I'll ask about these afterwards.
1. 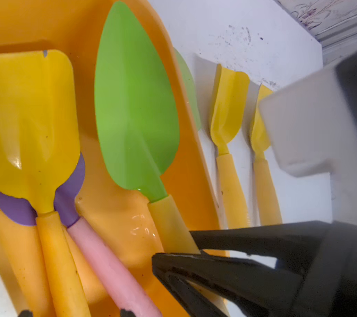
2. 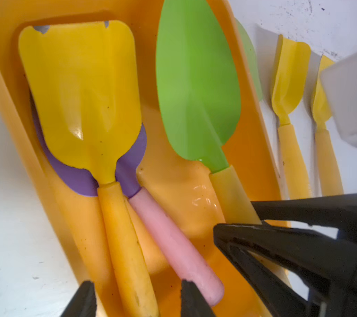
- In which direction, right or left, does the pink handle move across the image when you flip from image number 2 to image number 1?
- Left
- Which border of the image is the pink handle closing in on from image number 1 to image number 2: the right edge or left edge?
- Right edge
